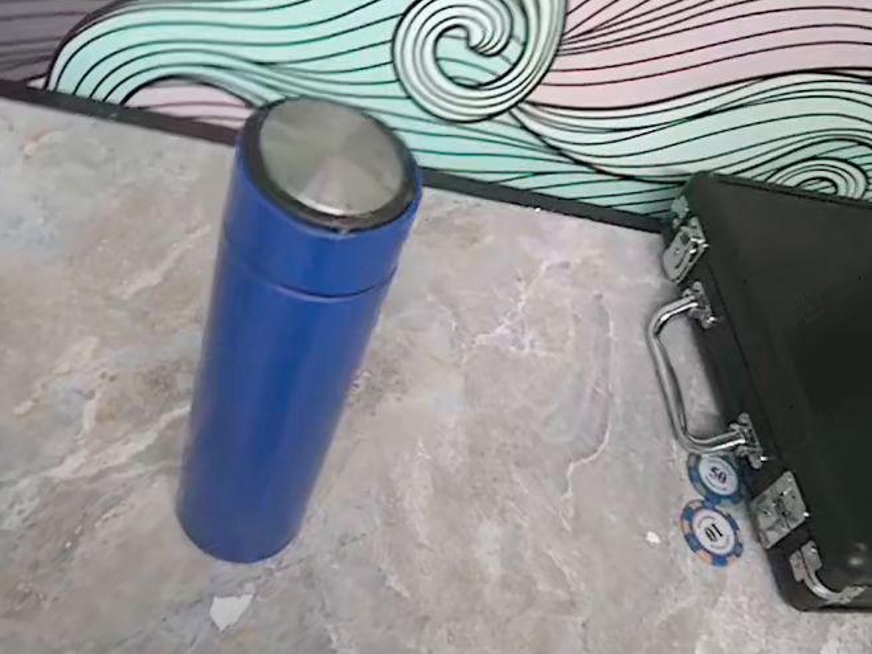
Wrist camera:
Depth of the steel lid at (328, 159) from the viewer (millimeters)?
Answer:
296 mm
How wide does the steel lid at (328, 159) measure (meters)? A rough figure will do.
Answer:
0.06 m
